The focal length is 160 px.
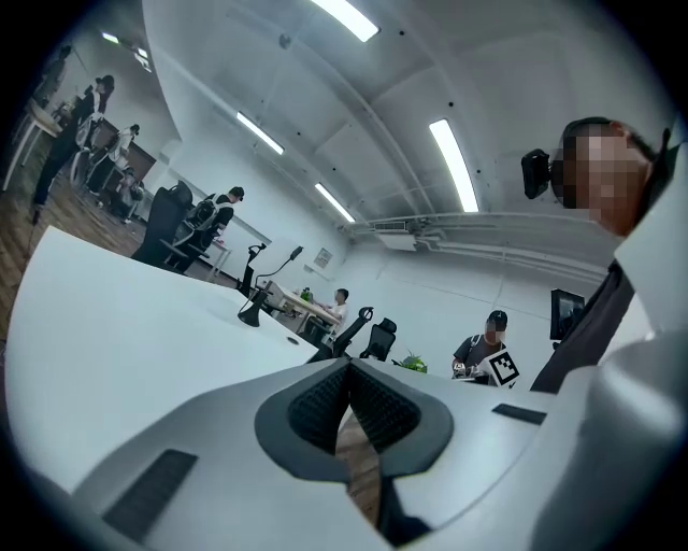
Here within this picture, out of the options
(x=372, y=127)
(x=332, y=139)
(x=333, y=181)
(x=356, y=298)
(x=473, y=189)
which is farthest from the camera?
(x=356, y=298)

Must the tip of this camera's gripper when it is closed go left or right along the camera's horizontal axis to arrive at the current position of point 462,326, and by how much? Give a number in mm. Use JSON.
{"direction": "right", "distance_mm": 1910}

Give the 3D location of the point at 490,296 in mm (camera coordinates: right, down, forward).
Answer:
(2393, 318, 2195)

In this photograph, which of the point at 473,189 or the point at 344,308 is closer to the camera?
the point at 473,189

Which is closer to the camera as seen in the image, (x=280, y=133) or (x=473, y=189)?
(x=473, y=189)

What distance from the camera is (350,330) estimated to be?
175.2 centimetres

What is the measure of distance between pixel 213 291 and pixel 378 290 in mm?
3533

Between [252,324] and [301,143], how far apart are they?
3.867m

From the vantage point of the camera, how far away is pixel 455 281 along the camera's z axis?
108.61 inches

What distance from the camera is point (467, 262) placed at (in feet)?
9.011

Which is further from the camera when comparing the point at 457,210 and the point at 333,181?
the point at 333,181

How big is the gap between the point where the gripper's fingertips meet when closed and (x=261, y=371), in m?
0.404

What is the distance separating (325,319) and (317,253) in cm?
311.9

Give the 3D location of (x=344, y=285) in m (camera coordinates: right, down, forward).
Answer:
(-0.085, 0.245, 4.777)

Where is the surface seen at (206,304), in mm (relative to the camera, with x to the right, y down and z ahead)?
(-526, 99, 494)

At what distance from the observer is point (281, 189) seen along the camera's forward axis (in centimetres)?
394.7

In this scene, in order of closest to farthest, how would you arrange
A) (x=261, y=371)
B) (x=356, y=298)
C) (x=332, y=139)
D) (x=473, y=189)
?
(x=261, y=371) → (x=473, y=189) → (x=332, y=139) → (x=356, y=298)

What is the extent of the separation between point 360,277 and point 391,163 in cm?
290.3

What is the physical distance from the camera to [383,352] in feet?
8.530

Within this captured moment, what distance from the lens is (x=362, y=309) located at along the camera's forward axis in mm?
1898

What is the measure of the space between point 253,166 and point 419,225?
14.291 feet

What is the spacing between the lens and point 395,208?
3.596 metres

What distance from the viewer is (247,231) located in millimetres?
3726

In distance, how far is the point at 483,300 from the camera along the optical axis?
2.261m

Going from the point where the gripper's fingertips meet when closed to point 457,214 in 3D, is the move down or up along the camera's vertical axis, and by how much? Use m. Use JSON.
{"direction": "up", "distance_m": 1.011}

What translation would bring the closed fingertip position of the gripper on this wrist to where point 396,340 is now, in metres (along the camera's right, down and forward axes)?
(0.943, 1.182, 2.882)

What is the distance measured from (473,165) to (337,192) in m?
2.821
